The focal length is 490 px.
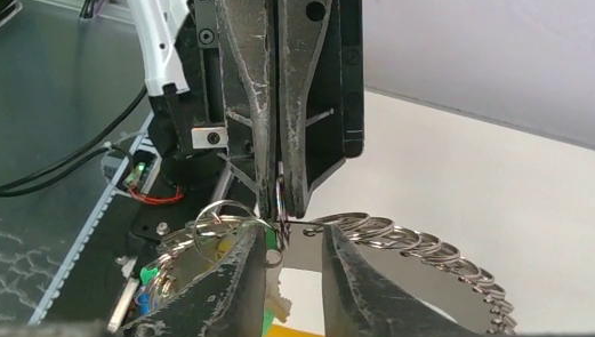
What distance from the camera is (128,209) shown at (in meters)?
0.549

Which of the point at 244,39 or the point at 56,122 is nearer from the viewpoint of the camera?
the point at 244,39

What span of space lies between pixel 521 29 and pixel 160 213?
21.88 inches

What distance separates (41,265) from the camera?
49.2 cm

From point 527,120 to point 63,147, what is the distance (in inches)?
27.71

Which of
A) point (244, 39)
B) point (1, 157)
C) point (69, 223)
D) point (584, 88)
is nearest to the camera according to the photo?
point (244, 39)

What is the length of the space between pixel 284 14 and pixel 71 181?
46.0 cm

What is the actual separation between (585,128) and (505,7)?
27.0 centimetres

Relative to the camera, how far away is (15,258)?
1.615 ft

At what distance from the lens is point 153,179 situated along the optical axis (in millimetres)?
577

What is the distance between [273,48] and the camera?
0.603 feet

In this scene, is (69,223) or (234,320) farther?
(69,223)

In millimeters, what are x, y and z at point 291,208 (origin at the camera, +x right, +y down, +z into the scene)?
(-2, 13, 159)

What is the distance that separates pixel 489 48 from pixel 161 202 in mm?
524

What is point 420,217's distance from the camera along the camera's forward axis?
61.1 cm

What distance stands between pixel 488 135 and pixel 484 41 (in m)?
0.139

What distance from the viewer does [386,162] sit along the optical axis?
66.1 centimetres

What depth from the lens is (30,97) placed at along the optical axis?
0.636 metres

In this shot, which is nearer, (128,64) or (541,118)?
(128,64)

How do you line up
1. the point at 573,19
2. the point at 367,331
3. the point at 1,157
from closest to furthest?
the point at 367,331 → the point at 1,157 → the point at 573,19

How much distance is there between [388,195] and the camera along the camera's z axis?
624mm

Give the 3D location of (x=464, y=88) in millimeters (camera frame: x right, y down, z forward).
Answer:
(270, -129, 797)

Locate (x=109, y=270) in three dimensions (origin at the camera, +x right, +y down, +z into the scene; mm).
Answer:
(-193, 104, 500)
